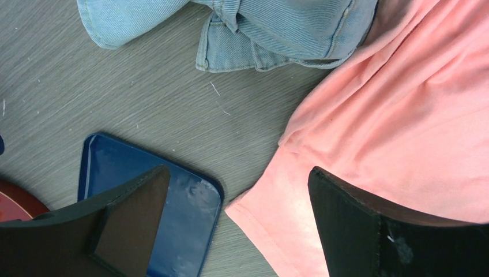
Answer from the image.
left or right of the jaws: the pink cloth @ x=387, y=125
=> Right!
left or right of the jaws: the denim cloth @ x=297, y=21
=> Right!
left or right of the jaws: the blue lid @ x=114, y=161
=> Left!
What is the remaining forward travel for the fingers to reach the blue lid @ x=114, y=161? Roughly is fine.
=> 10 cm in the pointing direction.
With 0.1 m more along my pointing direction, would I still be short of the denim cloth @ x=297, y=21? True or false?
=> False.
